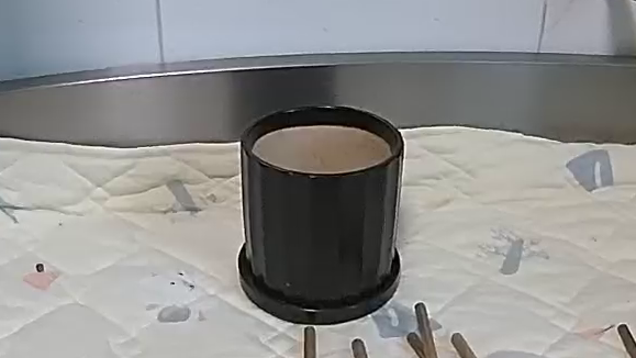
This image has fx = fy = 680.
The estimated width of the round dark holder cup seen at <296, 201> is 9.5 centimetres.
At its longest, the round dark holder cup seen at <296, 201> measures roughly 15.2 centimetres.
